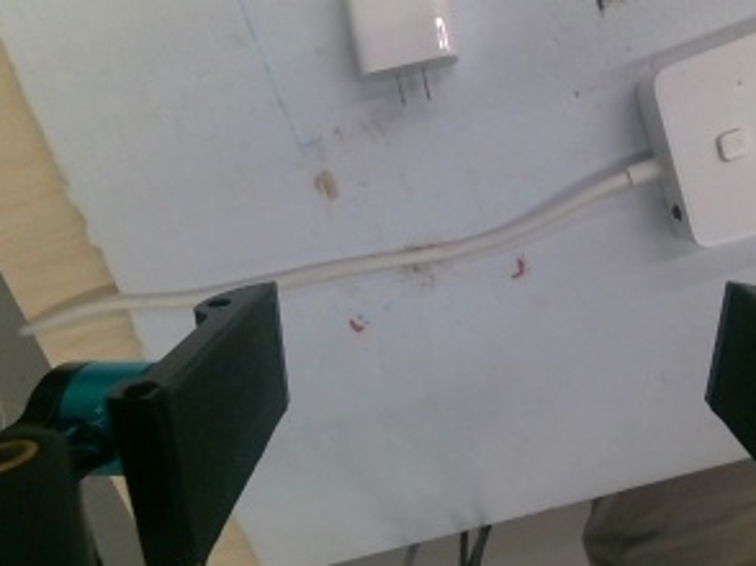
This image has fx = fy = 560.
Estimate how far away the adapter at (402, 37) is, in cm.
26.9
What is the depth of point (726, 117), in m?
0.247
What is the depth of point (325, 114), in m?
0.290
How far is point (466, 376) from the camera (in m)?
0.319
